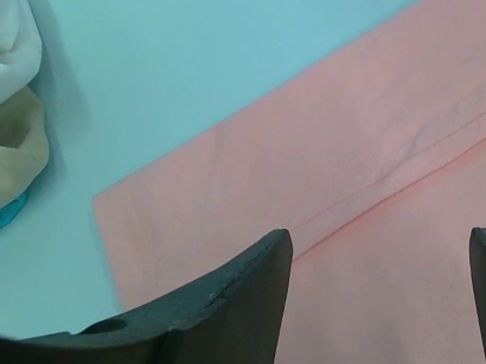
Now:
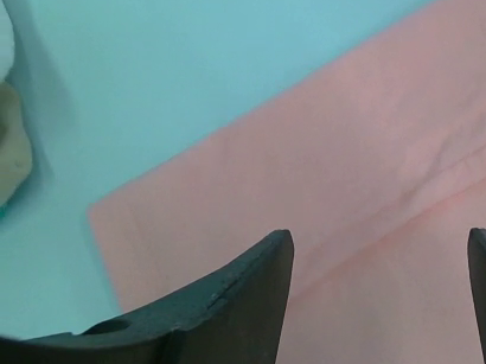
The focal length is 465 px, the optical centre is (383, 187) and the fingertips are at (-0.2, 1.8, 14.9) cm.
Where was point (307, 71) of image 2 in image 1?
[298, 71]
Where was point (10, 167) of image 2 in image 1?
[27, 160]
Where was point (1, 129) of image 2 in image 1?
[24, 129]
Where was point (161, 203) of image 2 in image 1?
[159, 192]
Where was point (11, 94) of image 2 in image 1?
[35, 102]
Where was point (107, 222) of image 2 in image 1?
[110, 210]
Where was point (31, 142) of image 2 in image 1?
[49, 143]
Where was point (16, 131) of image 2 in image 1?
[37, 131]
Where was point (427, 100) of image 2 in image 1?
[405, 91]
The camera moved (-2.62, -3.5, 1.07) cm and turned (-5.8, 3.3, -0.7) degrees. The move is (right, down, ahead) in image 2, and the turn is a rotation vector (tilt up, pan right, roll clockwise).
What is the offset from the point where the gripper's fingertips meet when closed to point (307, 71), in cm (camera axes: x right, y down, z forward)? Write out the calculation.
Same point in image 1: (298, 71)
Lens distortion: small
With the camera's turn undone = (298, 71) rotated by (5.8, -3.3, 0.7) degrees = (269, 16)
Shift in y = 16 - 71 = -55 px
Pixels from centre = 16 - 187 = -171 px
Depth = (focal length · move down - pixels from centre · move ahead) / shift = (465 · (-3.5) - (-171) · 1.07) / (-55) = (-1627.5 - (-182.97)) / (-55) = -1444.53 / (-55) = 26.3 cm
Right of the camera = (x - centre x) · depth / focal length = (307 - 383) · 26.3 / 465 = -4.3 cm
Down from the camera = (y - centre y) · depth / focal length = (71 - 187) · 26.3 / 465 = -6.6 cm
Offset = (right, down, depth) - fingertips = (-4.3, -6.6, 26.3) - (-0.2, 1.8, 14.9) = (-4.1, -8.4, 11.4) cm
Is that point where the fingertips would close? no
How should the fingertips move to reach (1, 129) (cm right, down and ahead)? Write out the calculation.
Same point in image 1: (24, 129)
Lens distortion: small
With the camera's turn undone = (24, 129) rotated by (5.8, -3.3, 0.7) degrees = (-27, 71)
Shift in y = 71 - 129 = -58 px
Pixels from centre = 71 - 187 = -116 px
Depth = (focal length · move down - pixels from centre · move ahead) / shift = (465 · (-3.5) - (-116) · 1.07) / (-58) = (-1627.5 - (-124.12)) / (-58) = -1503.38 / (-58) = 25.9 cm
Right of the camera ≈ -21.5 cm
Down from the camera ≈ -3.3 cm
Offset = (right, down, depth) - fingertips = (-21.5, -3.3, 25.9) - (-0.2, 1.8, 14.9) = (-21.3, -5.1, 11.0) cm
Is that point where the fingertips would close? no
